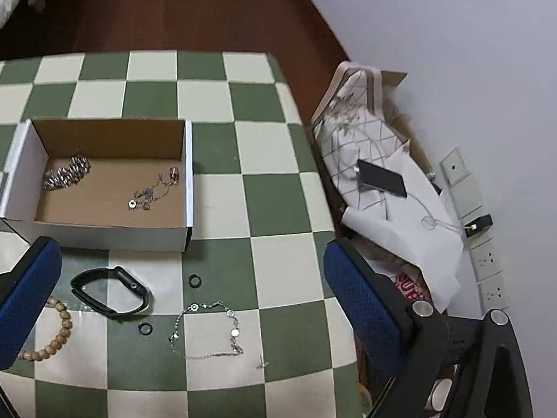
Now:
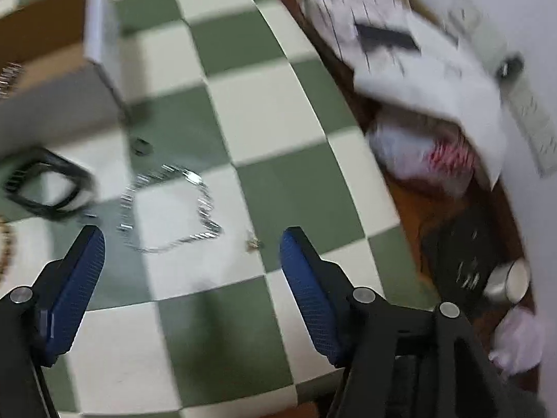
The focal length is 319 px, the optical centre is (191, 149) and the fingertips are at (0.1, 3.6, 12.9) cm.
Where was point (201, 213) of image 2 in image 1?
[231, 338]
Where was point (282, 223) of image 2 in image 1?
[282, 353]
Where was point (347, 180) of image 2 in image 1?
[329, 332]
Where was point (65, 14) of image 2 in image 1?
[149, 137]
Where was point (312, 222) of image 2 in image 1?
[301, 355]
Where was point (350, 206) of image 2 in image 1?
[327, 347]
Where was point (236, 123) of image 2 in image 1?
[266, 277]
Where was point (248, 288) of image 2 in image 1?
[252, 390]
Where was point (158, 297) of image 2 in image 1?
[189, 389]
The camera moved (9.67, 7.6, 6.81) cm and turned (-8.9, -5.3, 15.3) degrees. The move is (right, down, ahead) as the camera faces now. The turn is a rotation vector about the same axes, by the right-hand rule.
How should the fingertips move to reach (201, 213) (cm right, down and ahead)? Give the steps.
In image 1: (231, 338)
Lens distortion: too large to triangulate
Depth ≈ 21.3 cm
Right of the camera = (x - centre x) × depth / focal length = (201 - 191) × 21.3 / 319 = 0.7 cm
Down from the camera = (y - centre y) × depth / focal length = (213 - 149) × 21.3 / 319 = 4.3 cm
From the fingertips = (right, down, depth) - fingertips = (0.7, 4.3, 21.3) - (0.1, 3.6, 12.9) = (0.6, 0.7, 8.4) cm
Between the fingers? no
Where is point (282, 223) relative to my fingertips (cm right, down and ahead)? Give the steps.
In image 1: (282, 353)
Lens distortion: too large to triangulate
Depth ≈ 20.1 cm
Right of the camera ≈ 6.0 cm
Down from the camera ≈ 4.9 cm
From the fingertips = (right, down, depth) - fingertips = (6.0, 4.9, 20.1) - (0.1, 3.6, 12.9) = (5.9, 1.3, 7.2) cm
Between the fingers? no
